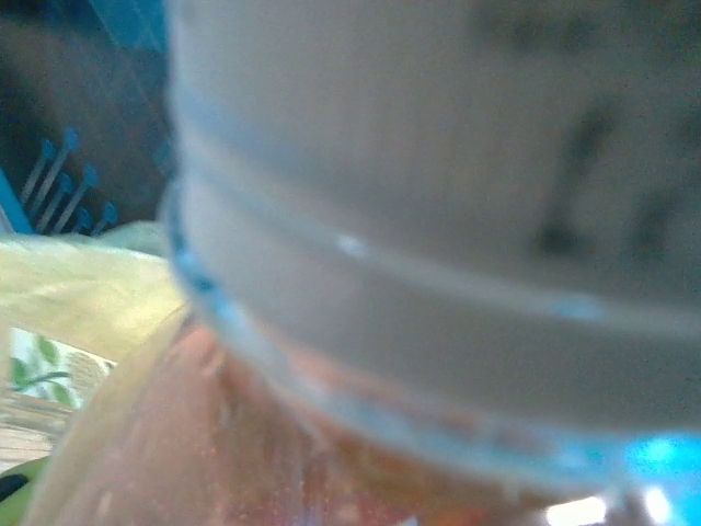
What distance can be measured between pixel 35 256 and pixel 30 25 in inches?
13.03

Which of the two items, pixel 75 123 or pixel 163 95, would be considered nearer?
pixel 163 95

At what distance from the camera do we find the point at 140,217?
1.099 feet

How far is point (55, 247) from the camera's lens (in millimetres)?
143

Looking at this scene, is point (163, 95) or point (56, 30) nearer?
point (163, 95)

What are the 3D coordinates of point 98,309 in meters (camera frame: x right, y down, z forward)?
(-0.102, 0.017, 0.170)

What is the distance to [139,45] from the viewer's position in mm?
287

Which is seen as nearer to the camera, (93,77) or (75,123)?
(93,77)

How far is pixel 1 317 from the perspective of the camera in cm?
15.2

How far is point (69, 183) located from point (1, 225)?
4.89 inches

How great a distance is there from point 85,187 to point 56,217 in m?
0.069

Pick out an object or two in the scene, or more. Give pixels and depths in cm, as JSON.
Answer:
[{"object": "bag", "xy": [88, 287], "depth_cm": 16.1}]

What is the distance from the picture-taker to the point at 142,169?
0.318 m

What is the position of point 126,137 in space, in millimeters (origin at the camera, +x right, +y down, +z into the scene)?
(-170, -98, 320)

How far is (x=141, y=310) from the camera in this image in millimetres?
179

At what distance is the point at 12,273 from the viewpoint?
0.462ft

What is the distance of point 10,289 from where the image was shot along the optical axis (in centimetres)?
14.6

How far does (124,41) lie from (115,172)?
97 millimetres
